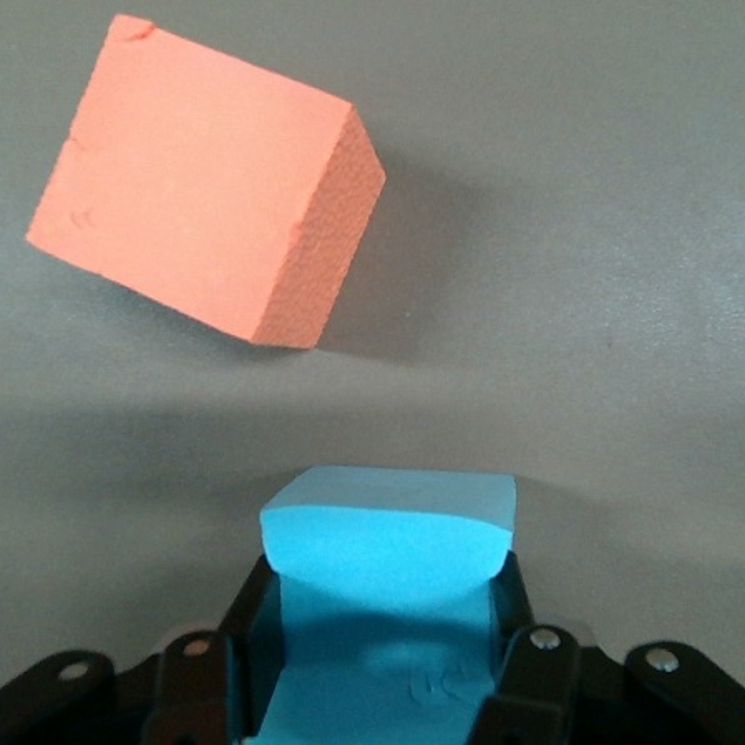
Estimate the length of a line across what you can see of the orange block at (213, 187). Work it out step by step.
True span ≈ 6.0 cm
Endpoints: (166, 306), (262, 68)
Span in pixels = √((262 - 166)² + (306 - 68)²) = 257 px
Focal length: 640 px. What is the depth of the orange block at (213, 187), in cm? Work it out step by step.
Depth = focal length × true span / span in pixels = 640 × 6.0 / 257 = 14.9 cm
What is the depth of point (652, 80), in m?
0.200
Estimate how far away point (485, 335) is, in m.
0.202
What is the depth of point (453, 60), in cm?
20.5
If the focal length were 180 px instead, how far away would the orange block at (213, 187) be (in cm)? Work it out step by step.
Depth = focal length × true span / span in pixels = 180 × 6.0 / 257 = 4.2 cm
